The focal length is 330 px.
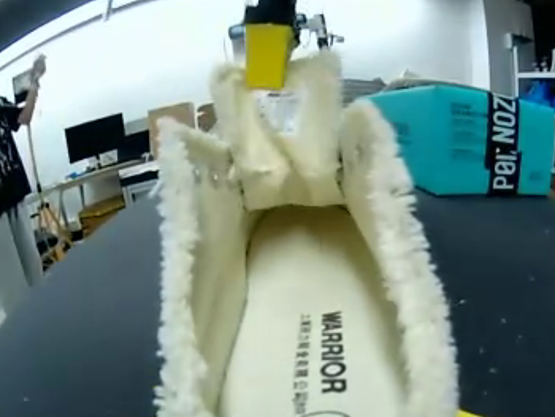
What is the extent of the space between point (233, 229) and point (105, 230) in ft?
1.177

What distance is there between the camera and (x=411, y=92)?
0.424 m

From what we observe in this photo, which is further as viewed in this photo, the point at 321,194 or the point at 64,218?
the point at 64,218

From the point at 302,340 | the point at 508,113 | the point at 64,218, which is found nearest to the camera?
the point at 302,340

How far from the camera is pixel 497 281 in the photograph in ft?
0.595

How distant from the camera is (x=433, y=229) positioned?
0.937 feet

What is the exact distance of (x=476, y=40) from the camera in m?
3.041

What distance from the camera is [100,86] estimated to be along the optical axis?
2873 mm

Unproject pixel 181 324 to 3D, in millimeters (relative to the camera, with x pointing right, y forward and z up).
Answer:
(-26, 80, -29)

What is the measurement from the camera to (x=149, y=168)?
139.5 cm

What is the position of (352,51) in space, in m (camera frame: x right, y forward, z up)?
(0.703, 3.119, 1.661)

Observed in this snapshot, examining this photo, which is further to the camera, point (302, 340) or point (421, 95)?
point (421, 95)

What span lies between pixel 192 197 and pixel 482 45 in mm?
4155

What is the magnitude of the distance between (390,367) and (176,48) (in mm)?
3433

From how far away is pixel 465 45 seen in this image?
3127 mm

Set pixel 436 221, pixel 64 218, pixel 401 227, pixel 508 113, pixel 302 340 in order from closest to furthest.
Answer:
pixel 401 227, pixel 302 340, pixel 436 221, pixel 508 113, pixel 64 218

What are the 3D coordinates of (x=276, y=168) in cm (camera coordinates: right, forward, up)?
(-0.1, 17.2, 2.1)

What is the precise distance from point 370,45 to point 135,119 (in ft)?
7.916

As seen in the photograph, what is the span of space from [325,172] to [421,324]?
10.9 cm

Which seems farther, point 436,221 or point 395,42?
point 395,42

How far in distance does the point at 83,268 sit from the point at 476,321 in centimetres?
33.9

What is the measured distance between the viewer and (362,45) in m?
3.106

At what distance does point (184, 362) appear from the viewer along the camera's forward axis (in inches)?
2.87
